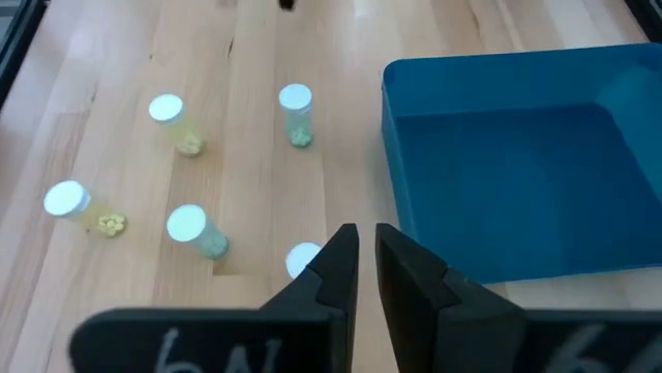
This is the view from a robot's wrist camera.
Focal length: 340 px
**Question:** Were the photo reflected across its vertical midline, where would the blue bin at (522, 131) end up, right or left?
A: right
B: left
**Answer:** B

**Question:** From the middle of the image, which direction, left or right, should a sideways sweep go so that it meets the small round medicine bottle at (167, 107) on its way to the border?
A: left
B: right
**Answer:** A

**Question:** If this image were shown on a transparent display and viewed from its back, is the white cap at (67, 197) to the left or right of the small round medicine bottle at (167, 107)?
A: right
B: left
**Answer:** A

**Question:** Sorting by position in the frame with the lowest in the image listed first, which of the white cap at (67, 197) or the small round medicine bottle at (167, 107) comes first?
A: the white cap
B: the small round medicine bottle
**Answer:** A

